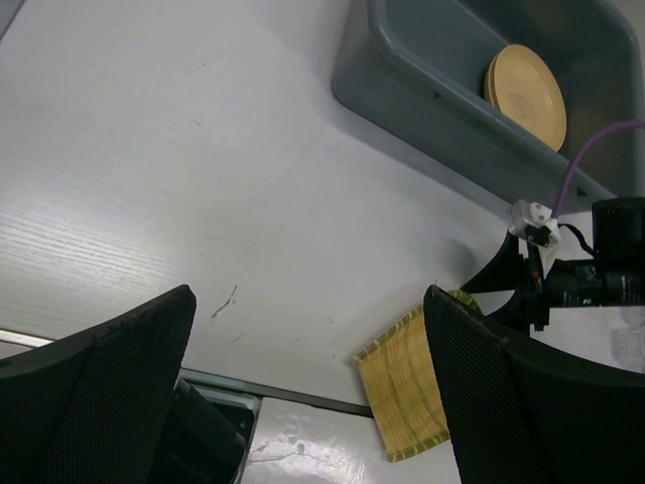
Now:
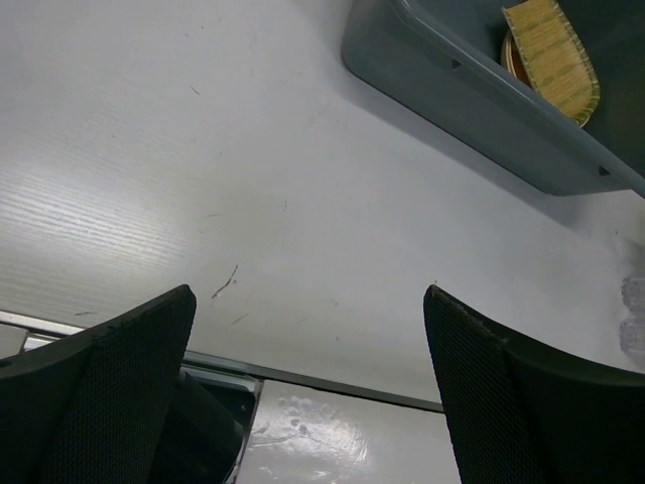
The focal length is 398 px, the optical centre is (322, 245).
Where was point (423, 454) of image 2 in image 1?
[421, 471]
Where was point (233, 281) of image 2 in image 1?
[232, 301]
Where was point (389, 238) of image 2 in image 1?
[381, 259]
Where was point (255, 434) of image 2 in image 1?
[254, 452]
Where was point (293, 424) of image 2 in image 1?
[292, 441]
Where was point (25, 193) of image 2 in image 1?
[36, 218]
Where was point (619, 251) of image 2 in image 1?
hidden
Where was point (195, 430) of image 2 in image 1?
[199, 438]
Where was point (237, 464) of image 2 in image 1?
[236, 481]
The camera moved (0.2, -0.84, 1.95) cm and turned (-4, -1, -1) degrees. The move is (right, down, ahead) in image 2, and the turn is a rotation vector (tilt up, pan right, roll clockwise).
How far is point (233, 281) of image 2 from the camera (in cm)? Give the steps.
Same point in image 1: (232, 301)
Lens distortion: small
Without the rotation = (232, 301) rotated by (4, 1, 1) degrees = (239, 271)
Shift in y = 271 - 281 = -10 px
Pixels from centre = 271 - 245 = 26 px
Depth = (focal length × move down - pixels from centre × move ahead) / shift = (398 × (-0.84) - 26 × 1.95) / (-10) = (-334.32 - 50.7) / (-10) = -385.02 / (-10) = 38.5 cm
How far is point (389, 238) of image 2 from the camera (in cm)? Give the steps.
Same point in image 1: (381, 259)
Lens distortion: small
Without the rotation = (381, 259) rotated by (4, 1, 1) degrees = (388, 232)
Shift in y = 232 - 238 = -6 px, too small to triangulate
Depth ≈ 48.5 cm
